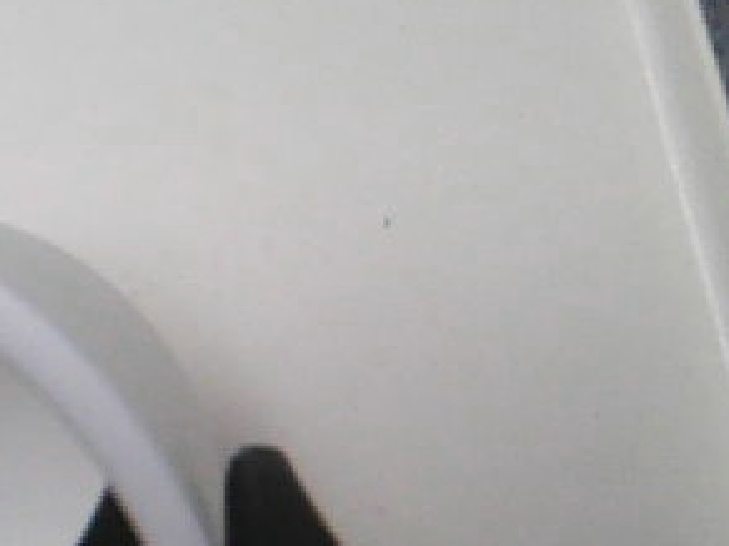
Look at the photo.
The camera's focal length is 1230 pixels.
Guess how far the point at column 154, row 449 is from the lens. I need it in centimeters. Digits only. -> 9.8
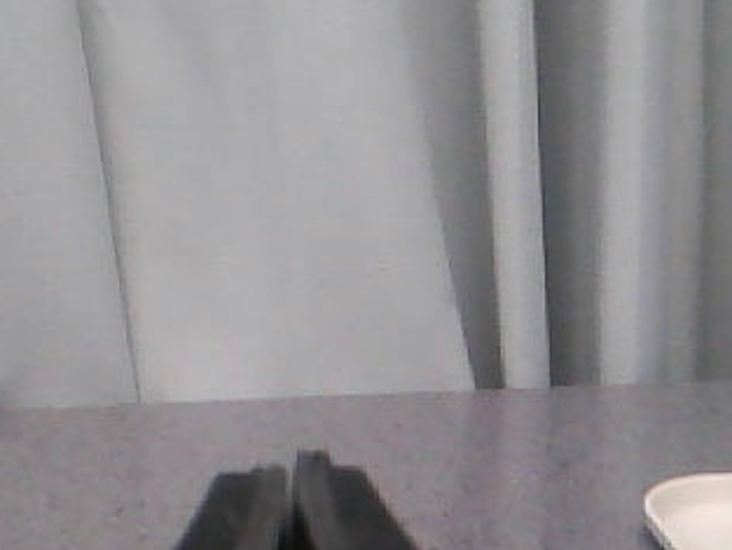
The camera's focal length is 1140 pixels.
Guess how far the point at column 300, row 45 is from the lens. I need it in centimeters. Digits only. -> 61.3
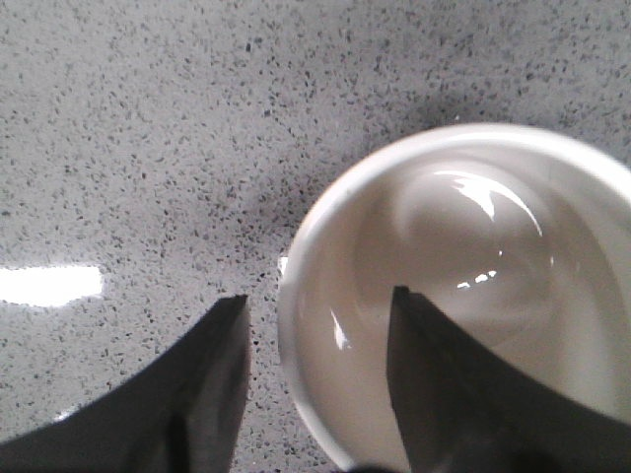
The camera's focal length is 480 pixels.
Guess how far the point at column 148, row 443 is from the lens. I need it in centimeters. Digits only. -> 6.2
